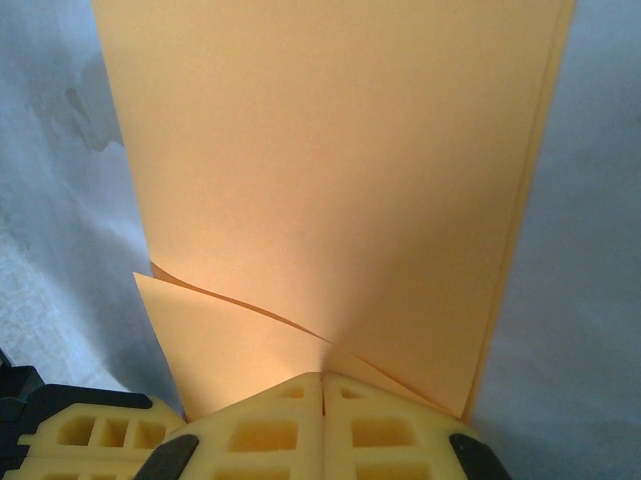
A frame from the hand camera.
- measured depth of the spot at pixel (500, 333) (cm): 6.1
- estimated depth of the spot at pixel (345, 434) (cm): 6.4
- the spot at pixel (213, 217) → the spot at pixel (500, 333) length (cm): 7.0
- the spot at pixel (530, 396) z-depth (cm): 6.1
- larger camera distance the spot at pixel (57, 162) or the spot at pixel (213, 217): spot at pixel (57, 162)
